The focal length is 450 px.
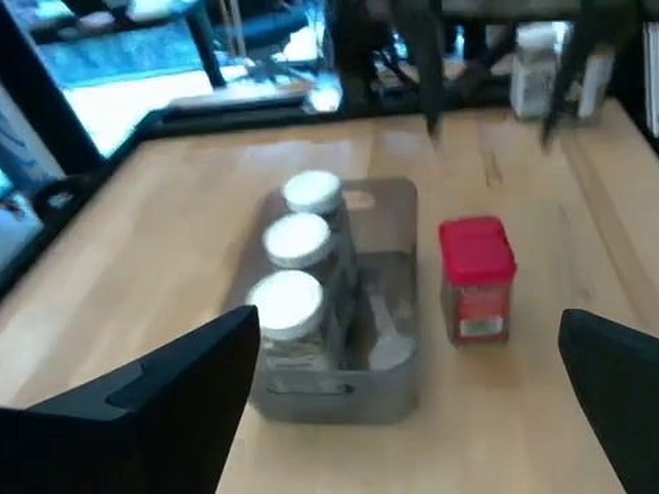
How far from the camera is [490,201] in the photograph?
18.27 inches

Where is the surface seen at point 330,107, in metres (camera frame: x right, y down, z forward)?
(0.002, -0.207, 0.665)

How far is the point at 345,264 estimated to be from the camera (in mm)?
350

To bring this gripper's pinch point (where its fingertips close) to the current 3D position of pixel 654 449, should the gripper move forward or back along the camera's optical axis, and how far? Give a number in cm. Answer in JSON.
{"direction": "back", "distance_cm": 3.7}

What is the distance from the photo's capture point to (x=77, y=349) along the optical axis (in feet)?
1.404

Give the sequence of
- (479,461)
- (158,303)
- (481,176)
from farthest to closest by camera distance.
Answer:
(481,176)
(158,303)
(479,461)

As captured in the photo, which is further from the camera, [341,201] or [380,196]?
[380,196]

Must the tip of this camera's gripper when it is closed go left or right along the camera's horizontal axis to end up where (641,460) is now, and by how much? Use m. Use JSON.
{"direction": "right", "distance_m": 0.038}

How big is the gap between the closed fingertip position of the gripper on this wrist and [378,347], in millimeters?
258

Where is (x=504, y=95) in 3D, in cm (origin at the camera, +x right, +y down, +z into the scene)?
(24.5, -21.2, 60.6)

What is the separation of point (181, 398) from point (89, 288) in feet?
1.571

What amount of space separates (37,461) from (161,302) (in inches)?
16.95

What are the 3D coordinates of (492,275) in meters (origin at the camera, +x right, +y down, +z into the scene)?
(0.108, 0.019, 0.288)

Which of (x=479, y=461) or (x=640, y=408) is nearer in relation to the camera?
(x=640, y=408)

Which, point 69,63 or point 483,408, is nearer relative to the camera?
point 483,408

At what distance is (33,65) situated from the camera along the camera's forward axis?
1227 millimetres

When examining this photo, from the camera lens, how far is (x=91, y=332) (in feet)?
1.443

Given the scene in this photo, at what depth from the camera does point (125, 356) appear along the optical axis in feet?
1.344

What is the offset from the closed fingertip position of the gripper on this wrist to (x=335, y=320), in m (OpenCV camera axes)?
(-0.013, 0.030, 0.197)

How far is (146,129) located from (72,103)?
2.598 ft

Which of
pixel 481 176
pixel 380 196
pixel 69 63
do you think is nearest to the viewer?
pixel 380 196

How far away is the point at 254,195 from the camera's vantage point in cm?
56.2

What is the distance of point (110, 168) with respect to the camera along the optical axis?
2.227ft

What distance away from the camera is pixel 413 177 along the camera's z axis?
1.718 feet

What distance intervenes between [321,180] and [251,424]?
193 millimetres

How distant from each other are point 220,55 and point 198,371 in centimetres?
246.3

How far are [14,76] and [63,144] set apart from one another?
21.1 cm
